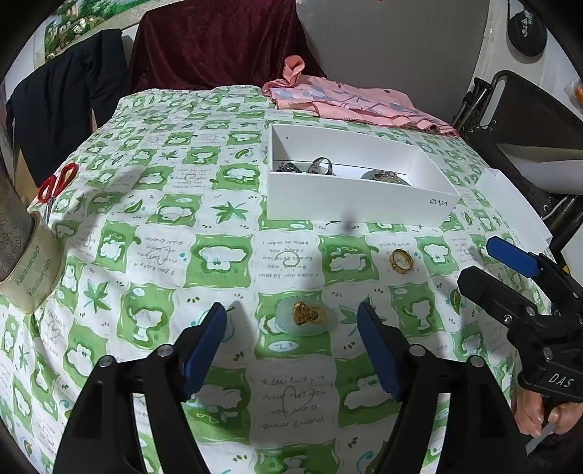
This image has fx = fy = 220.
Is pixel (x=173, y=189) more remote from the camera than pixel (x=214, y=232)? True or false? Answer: true
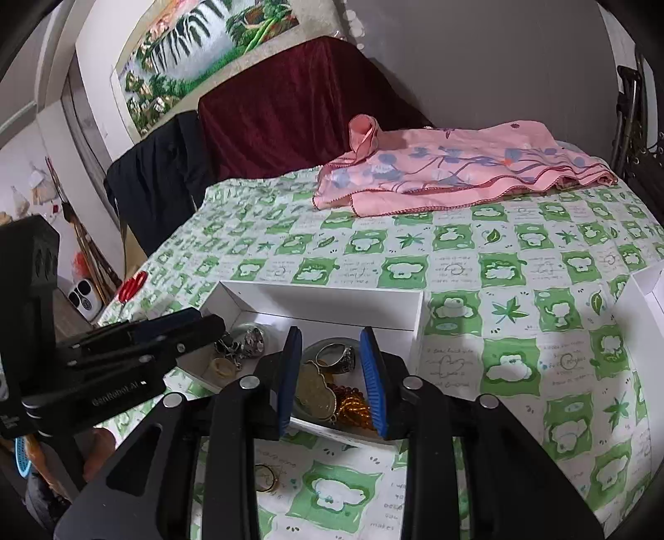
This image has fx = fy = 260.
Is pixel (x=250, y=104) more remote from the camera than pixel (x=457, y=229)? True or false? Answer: true
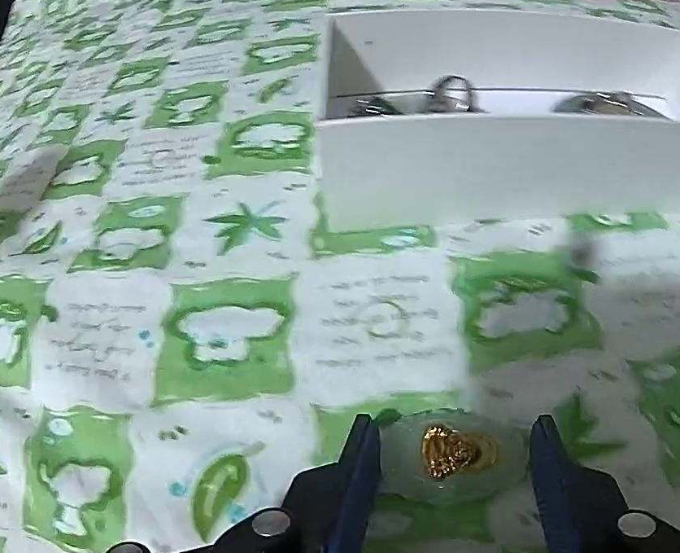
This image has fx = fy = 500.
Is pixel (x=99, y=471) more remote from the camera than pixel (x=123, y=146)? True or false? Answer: false
